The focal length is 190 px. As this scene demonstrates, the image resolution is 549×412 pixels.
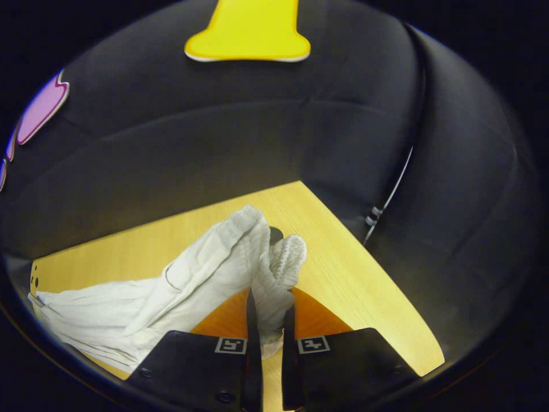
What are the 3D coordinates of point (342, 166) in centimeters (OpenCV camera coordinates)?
(15.6, -10.2, 39.2)

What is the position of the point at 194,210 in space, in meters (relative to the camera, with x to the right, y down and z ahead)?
(-0.176, 0.010, 0.374)

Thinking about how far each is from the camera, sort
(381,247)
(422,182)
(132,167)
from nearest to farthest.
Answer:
(132,167) → (422,182) → (381,247)

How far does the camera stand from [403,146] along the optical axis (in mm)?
334

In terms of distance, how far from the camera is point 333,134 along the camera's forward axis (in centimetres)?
33.4

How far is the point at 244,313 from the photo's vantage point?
0.093 m

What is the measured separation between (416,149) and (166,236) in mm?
585

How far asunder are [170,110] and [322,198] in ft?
1.321

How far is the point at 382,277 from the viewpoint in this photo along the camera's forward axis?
0.229 meters

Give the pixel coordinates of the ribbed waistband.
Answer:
(279,263)

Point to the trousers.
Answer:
(142,303)

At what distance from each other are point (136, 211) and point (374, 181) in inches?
21.72

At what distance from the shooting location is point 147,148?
0.693 ft

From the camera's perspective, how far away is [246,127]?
0.262 metres

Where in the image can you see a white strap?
[388,200]

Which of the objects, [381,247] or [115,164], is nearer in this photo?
[115,164]

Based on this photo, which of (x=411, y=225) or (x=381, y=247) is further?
(x=381, y=247)

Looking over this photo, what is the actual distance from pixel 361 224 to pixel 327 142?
30.7 cm

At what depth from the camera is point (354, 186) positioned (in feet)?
1.408

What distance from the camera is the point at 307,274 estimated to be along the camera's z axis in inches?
9.91
